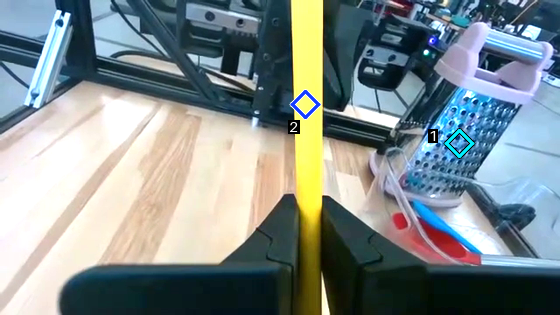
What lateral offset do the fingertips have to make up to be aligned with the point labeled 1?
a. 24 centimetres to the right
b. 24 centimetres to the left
a

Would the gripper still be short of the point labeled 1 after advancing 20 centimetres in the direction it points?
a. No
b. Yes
b

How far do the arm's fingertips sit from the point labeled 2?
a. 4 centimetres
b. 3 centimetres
a

